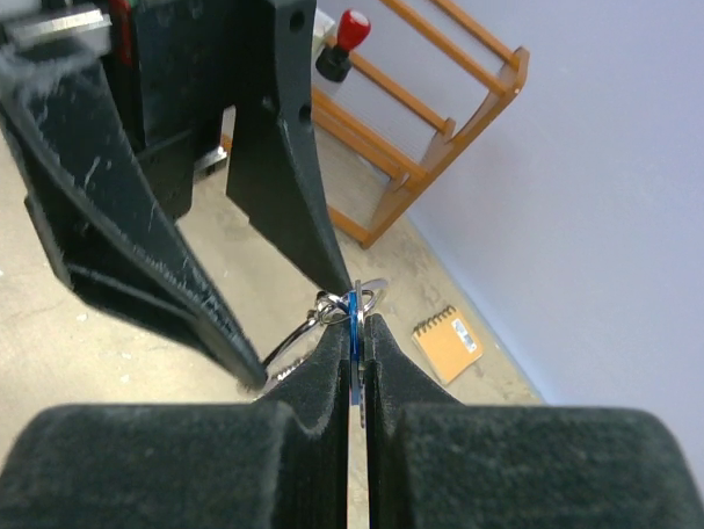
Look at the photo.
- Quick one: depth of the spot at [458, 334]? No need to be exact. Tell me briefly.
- Somewhere near 65 centimetres.
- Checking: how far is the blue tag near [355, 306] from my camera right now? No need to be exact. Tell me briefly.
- Somewhere near 14 centimetres.
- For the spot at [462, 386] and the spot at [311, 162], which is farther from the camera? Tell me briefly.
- The spot at [462, 386] is further.
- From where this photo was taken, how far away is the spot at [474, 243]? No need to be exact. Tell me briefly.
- It's about 71 centimetres away.
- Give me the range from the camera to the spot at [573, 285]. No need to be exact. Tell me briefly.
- Depth: 63 centimetres.
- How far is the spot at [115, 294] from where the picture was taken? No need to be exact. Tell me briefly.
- Somewhere near 17 centimetres.
